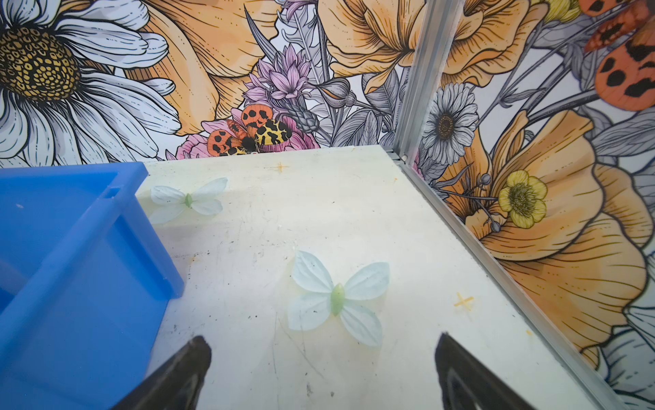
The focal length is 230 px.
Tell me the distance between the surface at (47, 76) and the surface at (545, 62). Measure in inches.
24.0 inches

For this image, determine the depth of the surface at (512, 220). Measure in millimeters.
295 millimeters

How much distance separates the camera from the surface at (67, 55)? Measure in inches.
11.9 inches

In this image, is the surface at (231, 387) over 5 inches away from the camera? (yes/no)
yes

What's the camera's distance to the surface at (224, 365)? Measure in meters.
0.178 meters

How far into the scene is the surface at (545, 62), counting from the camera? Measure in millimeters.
242 millimeters

